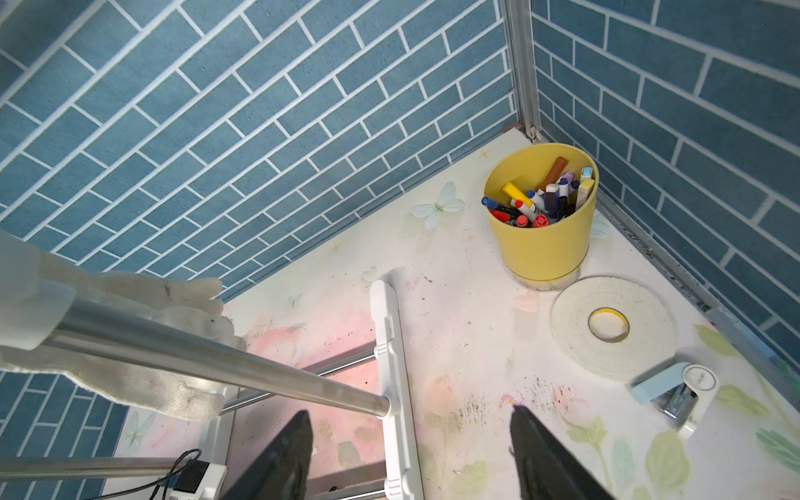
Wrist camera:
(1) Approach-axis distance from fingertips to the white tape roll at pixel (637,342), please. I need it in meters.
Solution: 0.191 m
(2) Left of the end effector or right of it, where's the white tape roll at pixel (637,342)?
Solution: right
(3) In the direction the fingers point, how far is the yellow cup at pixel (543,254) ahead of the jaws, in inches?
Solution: 9.1 in
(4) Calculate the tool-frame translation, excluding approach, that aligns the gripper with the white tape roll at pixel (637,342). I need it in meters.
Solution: right: 0.269 m; down: 0.138 m
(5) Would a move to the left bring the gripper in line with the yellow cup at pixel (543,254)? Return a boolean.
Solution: false
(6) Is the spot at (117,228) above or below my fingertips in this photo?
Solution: above
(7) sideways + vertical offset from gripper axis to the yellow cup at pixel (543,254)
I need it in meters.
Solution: right: 0.158 m; down: 0.052 m
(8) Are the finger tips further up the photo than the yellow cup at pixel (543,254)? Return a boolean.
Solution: false
